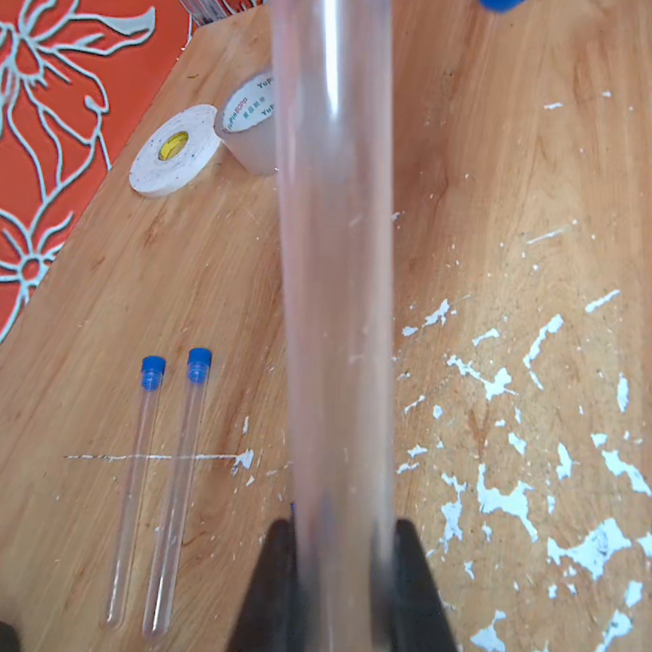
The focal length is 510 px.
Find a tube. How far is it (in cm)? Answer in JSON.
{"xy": [199, 359], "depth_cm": 35.6}
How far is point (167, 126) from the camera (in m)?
0.594
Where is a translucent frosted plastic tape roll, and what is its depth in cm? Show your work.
Pixel: (244, 124)
Edge pixels: (244, 84), (246, 167)
Apparent size = √((246 - 244)² + (167 - 84)²) = 83 px
Physical size ≈ 7.9 cm
Depth = focal length · physical size / apparent size = 510 · 7.9 / 83 = 48.5 cm
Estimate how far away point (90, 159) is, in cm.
65.1
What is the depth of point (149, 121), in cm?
65.6
